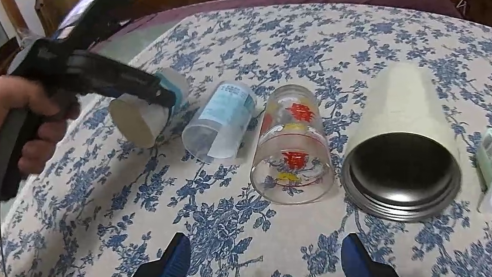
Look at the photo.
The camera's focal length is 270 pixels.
the blue label at column 232, row 103 width (real)	4.6 cm
the blue label at column 232, row 103 depth value	26.6 cm
